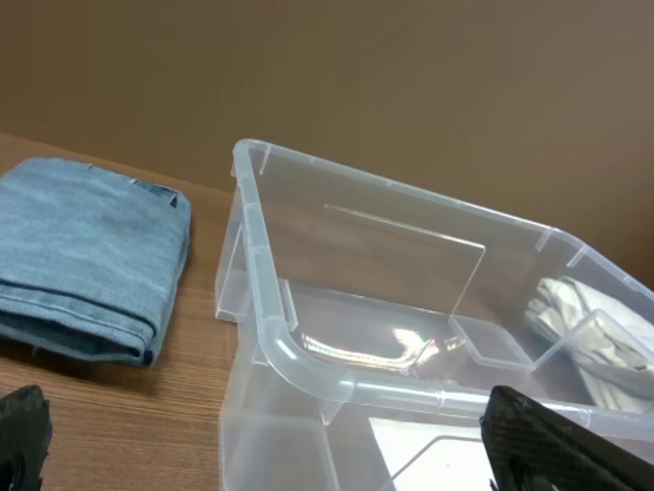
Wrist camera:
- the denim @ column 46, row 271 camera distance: 11.8 in
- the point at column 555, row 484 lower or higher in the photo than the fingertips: lower
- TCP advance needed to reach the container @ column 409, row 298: 14.1 in
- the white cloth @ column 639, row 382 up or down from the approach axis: down
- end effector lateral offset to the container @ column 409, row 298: 6.1 in right
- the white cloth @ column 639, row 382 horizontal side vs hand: right
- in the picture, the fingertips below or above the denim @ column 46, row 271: below
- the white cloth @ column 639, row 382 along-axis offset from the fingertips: 8.6 in
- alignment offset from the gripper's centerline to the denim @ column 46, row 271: 5.9 in left; 2.8 in down
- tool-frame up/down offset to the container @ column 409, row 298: 7.7 in down
